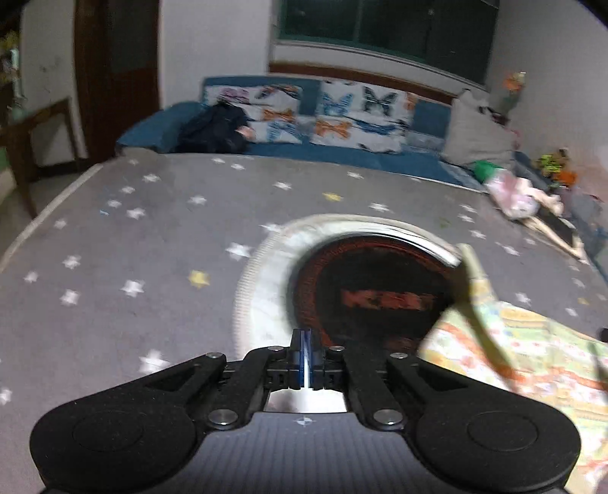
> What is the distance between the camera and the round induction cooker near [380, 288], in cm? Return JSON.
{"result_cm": 30.8}
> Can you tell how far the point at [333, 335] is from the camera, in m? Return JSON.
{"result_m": 0.259}
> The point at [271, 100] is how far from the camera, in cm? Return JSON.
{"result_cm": 149.0}
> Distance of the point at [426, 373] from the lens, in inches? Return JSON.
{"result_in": 3.3}
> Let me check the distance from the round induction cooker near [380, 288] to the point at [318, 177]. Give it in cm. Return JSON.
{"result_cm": 26.3}
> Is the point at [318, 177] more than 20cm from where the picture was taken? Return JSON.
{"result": true}
